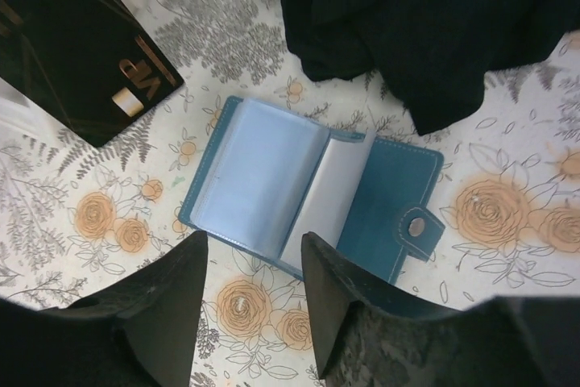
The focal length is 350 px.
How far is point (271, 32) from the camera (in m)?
0.272
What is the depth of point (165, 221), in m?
0.271
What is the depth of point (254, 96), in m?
0.267
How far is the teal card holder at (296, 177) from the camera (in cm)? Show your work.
Actual size ≈ 16.6 cm
Edge pixels: (199, 166), (439, 236)
Size in the image = √((439 − 199)² + (236 − 166)²) = 250 px
Depth = focal length × actual size ÷ size in the image = 350 × 16.6 ÷ 250 = 23.2 cm
